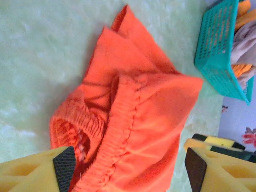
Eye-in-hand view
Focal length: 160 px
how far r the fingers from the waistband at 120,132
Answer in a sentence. The gap is 12.2 centimetres.
